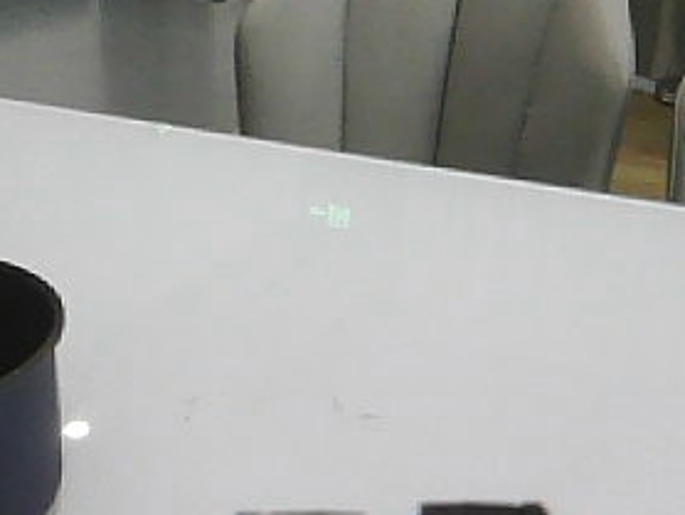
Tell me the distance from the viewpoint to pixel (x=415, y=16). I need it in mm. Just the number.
1470
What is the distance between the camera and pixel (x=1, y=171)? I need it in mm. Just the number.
954
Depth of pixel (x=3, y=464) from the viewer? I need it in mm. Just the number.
484
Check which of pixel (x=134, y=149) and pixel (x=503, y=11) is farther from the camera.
pixel (x=503, y=11)
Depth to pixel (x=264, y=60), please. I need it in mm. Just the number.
1441
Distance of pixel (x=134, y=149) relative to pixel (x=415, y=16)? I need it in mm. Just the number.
570
